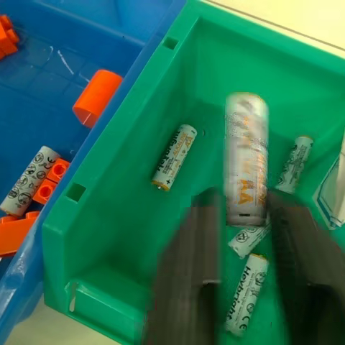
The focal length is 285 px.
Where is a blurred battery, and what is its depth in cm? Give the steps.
Position in the image: (246, 151)
Opposite edges: (224, 158), (268, 159)
Size in the image = √((268 - 224)² + (159 - 158)²) = 44 px
True size ≈ 1.6 cm
Distance = focal length × true size / size in the image = 285 × 1.6 / 44 = 10.4 cm
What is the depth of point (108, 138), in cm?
12.5
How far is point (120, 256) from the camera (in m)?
0.178
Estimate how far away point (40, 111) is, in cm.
21.1
